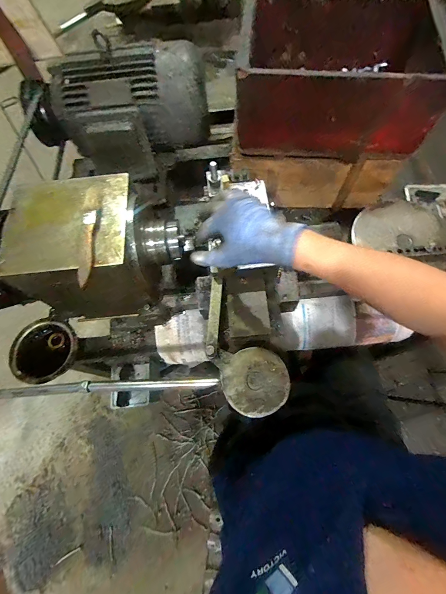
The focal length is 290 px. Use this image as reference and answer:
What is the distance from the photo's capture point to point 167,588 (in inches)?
41.08

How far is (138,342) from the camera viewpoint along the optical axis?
25.81 inches

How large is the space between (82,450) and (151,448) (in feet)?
0.996

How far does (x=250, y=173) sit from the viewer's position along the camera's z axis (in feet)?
2.099

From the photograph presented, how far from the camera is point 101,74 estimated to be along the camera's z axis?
546 mm

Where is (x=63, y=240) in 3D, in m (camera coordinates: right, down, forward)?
(-0.215, -0.076, 0.392)

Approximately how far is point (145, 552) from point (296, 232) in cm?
133.4

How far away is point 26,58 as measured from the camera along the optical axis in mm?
702

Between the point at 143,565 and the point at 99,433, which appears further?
the point at 99,433

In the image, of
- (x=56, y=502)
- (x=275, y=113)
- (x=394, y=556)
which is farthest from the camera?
(x=56, y=502)

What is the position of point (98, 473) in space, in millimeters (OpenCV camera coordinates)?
(-509, 722, 1194)

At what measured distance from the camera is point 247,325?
47.8 cm

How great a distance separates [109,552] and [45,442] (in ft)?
1.839

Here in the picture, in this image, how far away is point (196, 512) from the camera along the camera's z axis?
113.2cm

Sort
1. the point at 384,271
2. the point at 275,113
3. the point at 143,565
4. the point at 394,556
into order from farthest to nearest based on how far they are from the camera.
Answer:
the point at 143,565
the point at 275,113
the point at 384,271
the point at 394,556

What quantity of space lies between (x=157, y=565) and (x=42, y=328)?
1038 millimetres

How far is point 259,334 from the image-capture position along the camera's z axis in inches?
18.61

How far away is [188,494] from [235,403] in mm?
973

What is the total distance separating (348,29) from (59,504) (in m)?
1.810

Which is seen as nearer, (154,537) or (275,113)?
(275,113)

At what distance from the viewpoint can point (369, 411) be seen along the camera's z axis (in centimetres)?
52.8

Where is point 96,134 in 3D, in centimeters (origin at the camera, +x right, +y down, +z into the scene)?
(-23.8, -30.8, 54.4)

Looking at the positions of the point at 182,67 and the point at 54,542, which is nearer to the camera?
the point at 182,67
